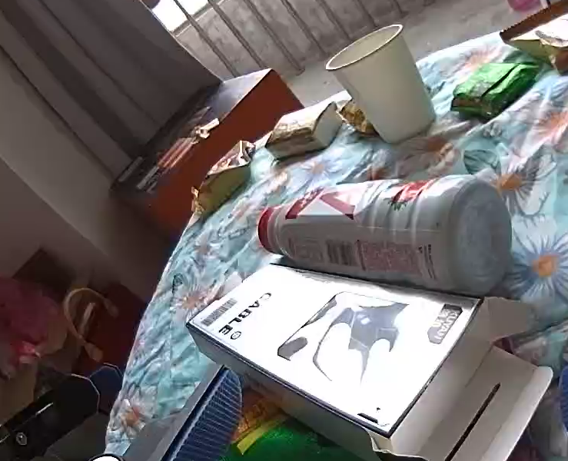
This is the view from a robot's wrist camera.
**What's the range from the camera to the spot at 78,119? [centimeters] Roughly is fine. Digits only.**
138

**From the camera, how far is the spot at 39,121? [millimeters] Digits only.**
1289

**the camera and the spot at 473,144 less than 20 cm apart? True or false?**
false

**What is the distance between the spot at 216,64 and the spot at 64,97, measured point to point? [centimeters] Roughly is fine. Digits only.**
126

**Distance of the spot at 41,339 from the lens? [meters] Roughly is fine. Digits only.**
1.24

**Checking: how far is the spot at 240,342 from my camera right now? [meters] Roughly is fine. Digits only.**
0.27

